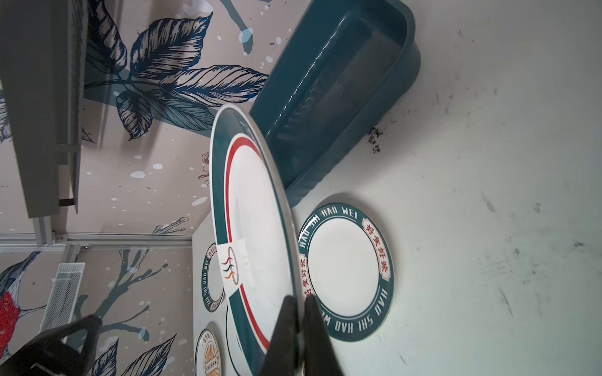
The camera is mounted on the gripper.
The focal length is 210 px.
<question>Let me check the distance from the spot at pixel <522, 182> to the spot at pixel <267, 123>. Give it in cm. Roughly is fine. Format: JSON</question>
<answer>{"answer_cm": 43}</answer>
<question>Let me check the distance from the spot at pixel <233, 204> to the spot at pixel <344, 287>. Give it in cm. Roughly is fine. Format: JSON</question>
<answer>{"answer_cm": 22}</answer>
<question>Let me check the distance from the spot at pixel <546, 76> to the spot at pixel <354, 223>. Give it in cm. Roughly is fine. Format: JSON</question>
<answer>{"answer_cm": 24}</answer>
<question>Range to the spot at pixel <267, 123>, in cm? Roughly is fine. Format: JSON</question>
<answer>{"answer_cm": 49}</answer>
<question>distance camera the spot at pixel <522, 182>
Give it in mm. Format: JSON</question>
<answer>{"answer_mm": 199}</answer>
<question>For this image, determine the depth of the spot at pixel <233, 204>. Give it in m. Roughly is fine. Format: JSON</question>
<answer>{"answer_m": 0.20}</answer>
